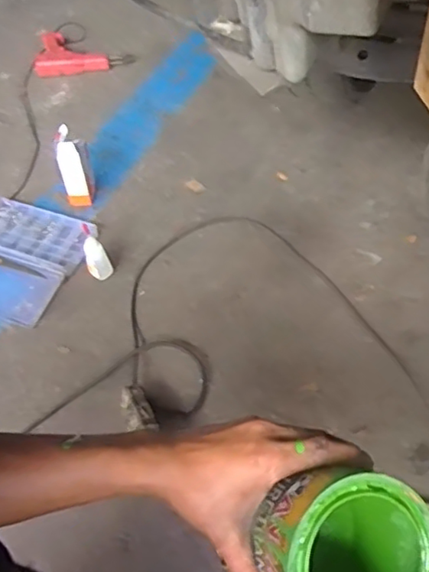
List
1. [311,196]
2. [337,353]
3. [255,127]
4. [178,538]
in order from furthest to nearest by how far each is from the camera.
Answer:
[255,127] > [311,196] > [337,353] > [178,538]

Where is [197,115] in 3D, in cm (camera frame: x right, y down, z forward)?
(-3.8, -38.3, 131.7)

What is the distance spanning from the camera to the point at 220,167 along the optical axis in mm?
1210

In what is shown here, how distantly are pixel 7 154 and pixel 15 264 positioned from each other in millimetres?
346

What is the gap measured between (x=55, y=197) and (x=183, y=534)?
67.4 centimetres

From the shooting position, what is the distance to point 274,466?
1.324 ft

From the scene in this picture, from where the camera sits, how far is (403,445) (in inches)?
32.68

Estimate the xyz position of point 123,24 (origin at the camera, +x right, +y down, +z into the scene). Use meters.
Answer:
(-0.234, -0.673, 1.495)

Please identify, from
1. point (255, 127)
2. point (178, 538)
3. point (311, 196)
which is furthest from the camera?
point (255, 127)

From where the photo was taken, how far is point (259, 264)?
1.04 meters

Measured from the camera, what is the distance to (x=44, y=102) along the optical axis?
1398mm

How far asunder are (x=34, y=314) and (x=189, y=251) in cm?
28.4

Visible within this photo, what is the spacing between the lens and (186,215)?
1.11m

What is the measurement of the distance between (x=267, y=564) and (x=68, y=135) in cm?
83.4

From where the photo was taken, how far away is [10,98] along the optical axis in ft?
4.73

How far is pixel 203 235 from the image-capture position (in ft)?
3.55

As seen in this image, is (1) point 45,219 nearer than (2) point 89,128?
Yes

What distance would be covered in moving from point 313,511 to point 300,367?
54.1 centimetres

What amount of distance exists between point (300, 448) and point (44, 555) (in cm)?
51.3

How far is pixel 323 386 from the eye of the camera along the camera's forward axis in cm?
89.1

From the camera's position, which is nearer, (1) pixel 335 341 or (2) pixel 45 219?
(1) pixel 335 341

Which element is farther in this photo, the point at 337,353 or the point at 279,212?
the point at 279,212

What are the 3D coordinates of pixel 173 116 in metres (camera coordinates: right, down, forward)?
(-0.093, -0.383, 1.330)
